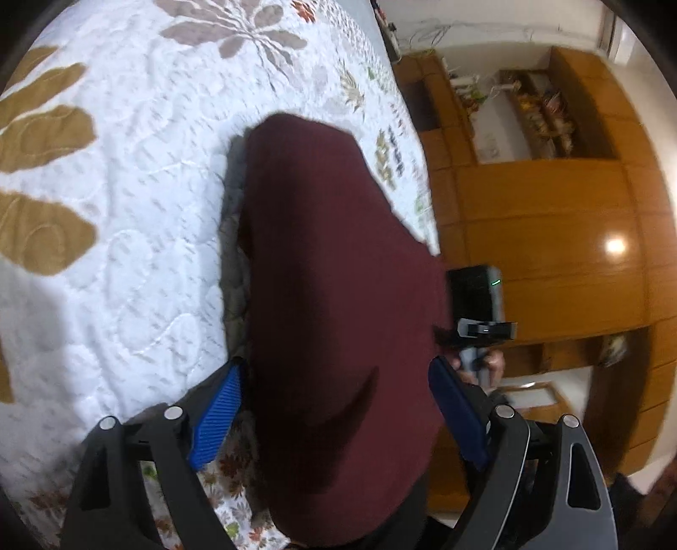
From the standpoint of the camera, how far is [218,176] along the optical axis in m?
0.102

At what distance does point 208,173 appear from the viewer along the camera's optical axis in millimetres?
97

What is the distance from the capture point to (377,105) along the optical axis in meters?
0.353

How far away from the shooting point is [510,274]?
1.203m

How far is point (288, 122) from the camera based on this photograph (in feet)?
0.340

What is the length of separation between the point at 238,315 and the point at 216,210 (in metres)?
0.048

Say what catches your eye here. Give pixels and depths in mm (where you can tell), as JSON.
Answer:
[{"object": "quilted bed", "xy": [127, 212], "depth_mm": 64}, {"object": "maroon pants", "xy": [334, 296]}]

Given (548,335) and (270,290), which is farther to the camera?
(548,335)

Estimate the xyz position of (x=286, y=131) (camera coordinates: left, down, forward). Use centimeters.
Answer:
(2.4, -7.2, 10.2)

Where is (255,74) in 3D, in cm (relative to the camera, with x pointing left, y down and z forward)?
(5.3, -13.6, 11.8)

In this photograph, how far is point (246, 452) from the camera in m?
0.104

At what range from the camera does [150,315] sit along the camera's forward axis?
0.237 ft

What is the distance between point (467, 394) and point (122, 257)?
0.425 ft

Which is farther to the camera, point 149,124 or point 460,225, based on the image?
point 460,225

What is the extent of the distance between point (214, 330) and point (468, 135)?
178.8 centimetres

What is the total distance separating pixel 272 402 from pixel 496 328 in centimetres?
28.4

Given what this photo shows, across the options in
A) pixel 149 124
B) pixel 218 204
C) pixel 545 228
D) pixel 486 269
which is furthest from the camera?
pixel 545 228

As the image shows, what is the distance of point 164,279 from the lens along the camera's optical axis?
78mm
